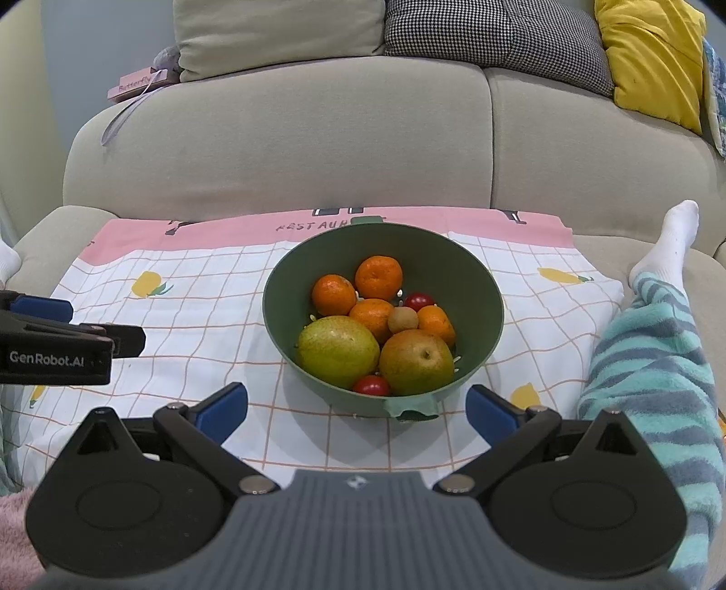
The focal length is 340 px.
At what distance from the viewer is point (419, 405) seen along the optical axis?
197 millimetres

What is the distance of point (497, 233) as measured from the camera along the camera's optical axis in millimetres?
466

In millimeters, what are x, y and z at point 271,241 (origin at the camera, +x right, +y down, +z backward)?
(-128, -94, -480)

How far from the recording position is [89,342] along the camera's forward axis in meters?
0.106

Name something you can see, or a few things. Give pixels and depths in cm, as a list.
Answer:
- green bowl [453, 258]: 31.6 cm
- reddish pear [415, 361]: 23.9 cm
- small brown fruit [402, 320]: 29.2 cm
- checked lemon-print cloth [204, 290]: 39.8 cm
- green pear [337, 351]: 25.8 cm

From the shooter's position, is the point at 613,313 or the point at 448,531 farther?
the point at 613,313

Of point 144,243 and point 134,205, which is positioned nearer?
point 144,243

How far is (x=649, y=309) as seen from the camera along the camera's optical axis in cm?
23.1

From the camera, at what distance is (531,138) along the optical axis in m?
0.494

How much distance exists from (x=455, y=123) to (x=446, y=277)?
1.111 ft

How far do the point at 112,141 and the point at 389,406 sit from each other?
2.483 feet

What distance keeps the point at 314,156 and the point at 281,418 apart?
43.5 centimetres

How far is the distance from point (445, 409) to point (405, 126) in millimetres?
452

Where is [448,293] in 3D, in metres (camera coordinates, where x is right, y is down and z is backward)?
(0.090, -0.012, -0.331)

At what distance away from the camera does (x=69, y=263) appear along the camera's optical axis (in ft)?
1.506

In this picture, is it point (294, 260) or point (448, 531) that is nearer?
point (448, 531)

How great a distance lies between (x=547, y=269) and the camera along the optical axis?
418mm

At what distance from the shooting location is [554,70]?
0.452m
